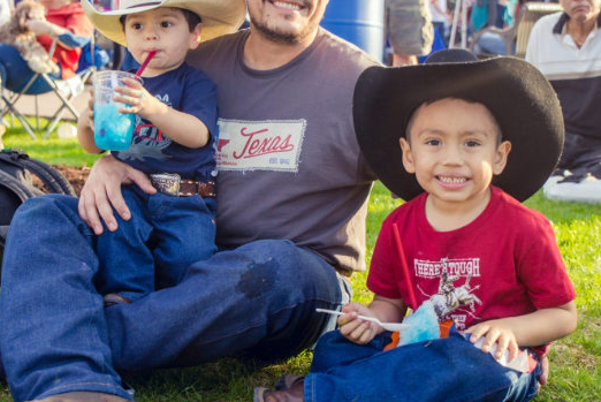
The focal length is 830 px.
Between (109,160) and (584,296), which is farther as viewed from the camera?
(584,296)

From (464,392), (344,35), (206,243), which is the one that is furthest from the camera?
(344,35)

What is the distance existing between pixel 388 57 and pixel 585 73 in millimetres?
6461

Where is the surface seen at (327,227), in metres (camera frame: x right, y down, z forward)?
(0.09, 0.09, 2.82)

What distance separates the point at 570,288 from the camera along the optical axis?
7.60ft

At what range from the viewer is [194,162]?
8.89ft

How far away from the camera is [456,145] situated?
7.65ft

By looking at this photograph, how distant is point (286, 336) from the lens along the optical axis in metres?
2.63

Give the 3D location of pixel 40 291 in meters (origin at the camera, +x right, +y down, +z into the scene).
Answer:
(-0.72, 0.25, 2.33)

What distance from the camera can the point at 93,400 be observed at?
213 centimetres

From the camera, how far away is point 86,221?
2.55 m

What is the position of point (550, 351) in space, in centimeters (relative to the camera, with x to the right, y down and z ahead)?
(90, 54, 299)

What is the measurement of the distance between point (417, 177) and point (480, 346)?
0.56 metres

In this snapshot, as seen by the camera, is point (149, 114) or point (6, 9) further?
point (6, 9)

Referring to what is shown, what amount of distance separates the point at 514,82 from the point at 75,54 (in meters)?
7.11

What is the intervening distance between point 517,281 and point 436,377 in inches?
15.1

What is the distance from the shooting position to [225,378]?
278 cm

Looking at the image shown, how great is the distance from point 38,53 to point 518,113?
6.67 metres

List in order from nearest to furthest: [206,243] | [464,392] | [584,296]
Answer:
[464,392] → [206,243] → [584,296]

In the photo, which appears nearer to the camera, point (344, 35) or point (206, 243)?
point (206, 243)

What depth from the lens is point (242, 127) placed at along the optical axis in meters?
2.84

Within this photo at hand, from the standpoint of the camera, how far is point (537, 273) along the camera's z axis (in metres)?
2.29

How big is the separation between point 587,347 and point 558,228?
6.41ft
